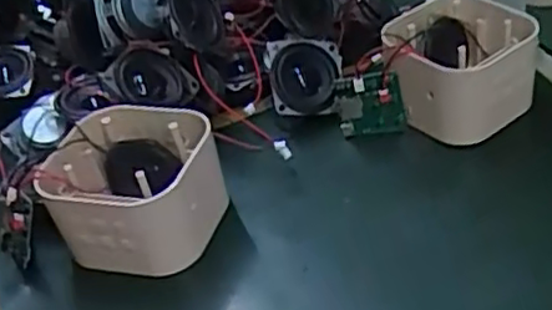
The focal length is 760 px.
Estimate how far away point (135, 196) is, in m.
0.43
